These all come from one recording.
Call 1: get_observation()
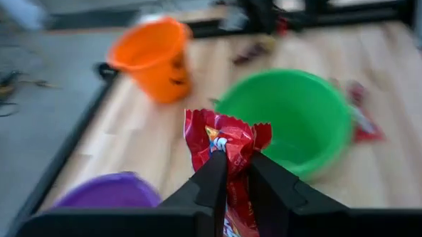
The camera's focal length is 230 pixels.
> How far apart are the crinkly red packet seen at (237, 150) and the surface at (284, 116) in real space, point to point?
About 30.2 centimetres
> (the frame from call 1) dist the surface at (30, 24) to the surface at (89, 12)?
About 86.1 centimetres
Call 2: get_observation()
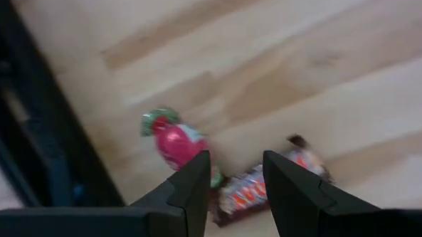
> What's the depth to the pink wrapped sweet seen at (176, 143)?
About 16.0 centimetres
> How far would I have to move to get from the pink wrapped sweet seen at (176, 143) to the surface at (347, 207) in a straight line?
About 11.9 centimetres
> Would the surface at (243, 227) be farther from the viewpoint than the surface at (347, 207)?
Yes
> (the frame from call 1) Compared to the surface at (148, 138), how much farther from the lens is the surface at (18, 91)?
About 190.9 centimetres
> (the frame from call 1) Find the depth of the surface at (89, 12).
About 324.5 centimetres
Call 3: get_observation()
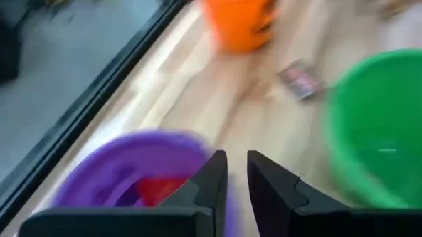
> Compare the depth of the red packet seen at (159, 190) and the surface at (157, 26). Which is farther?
The surface at (157, 26)
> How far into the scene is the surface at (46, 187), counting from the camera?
About 36.9 centimetres
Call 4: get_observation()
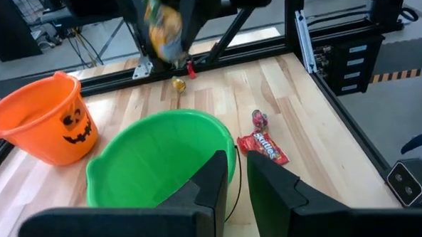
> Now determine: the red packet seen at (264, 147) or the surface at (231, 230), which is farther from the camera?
The red packet seen at (264, 147)
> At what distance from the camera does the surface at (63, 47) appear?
About 359.2 centimetres
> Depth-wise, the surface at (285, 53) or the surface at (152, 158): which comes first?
The surface at (152, 158)
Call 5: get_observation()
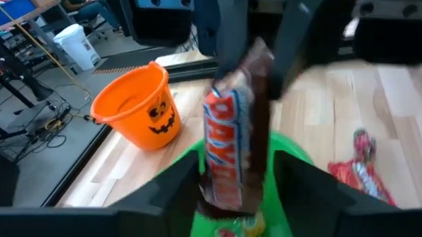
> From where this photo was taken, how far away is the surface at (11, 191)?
About 204.5 centimetres
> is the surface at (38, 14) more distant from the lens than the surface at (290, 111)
Yes
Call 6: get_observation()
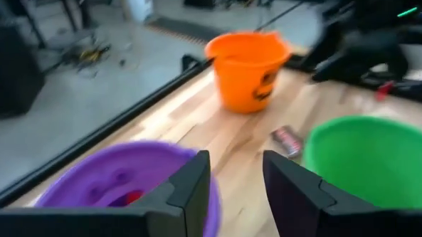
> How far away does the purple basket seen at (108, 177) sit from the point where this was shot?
About 26.9 centimetres
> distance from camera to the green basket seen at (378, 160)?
About 29.5 centimetres
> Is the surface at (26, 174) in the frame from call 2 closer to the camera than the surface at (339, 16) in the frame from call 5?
No
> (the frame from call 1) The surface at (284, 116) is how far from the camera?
About 37.7 centimetres
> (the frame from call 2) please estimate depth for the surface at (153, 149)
About 18.5 centimetres
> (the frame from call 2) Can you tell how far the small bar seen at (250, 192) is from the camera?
About 15.8 centimetres
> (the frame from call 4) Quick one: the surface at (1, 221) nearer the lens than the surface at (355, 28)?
Yes
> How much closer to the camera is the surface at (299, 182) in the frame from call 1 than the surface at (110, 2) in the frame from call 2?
8.8 centimetres
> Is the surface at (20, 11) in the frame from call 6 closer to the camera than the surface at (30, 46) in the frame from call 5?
Yes
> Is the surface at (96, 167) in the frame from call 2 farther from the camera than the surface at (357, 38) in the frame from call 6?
No
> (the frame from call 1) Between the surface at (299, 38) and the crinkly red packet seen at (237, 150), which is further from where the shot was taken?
The surface at (299, 38)
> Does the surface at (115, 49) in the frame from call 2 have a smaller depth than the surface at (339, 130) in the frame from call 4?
Yes
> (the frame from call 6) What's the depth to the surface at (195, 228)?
About 7.2 centimetres
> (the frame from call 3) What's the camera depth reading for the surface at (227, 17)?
About 35.0 centimetres
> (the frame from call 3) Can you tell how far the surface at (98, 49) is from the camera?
About 191.2 centimetres
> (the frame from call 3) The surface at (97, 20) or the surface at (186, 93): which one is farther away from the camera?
The surface at (97, 20)
